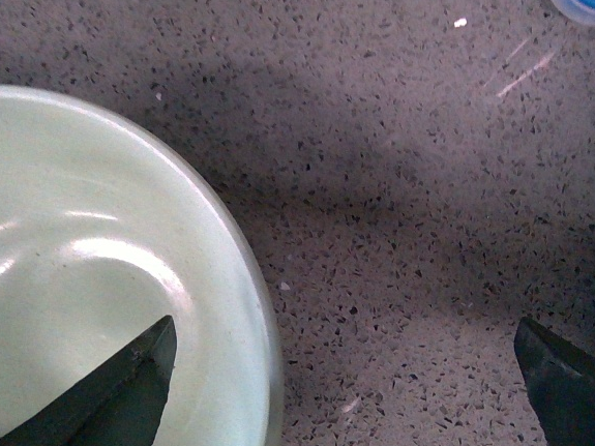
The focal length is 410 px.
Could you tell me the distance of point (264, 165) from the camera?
5.81 inches

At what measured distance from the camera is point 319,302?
14.3 cm

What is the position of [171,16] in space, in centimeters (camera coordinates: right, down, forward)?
(-4.6, -7.6, 15.2)

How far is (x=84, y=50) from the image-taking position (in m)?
0.152

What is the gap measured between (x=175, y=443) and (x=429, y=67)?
157 millimetres

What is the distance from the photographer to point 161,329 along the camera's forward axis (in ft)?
0.301

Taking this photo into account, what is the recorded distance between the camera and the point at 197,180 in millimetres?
88

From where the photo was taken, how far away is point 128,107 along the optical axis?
0.150 meters

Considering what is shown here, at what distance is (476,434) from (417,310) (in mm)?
47

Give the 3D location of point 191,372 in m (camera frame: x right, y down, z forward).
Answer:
(-0.036, 0.051, 0.141)

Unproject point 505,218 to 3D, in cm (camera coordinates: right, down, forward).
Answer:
(7.3, -0.1, 14.3)

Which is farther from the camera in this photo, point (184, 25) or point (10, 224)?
point (184, 25)

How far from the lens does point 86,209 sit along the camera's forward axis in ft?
0.437

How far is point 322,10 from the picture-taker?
151mm

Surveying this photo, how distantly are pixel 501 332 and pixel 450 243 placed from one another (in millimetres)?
35

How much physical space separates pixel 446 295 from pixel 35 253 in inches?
5.61

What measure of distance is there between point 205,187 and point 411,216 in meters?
0.082

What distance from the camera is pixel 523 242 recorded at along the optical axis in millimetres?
143

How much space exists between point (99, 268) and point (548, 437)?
0.140 metres
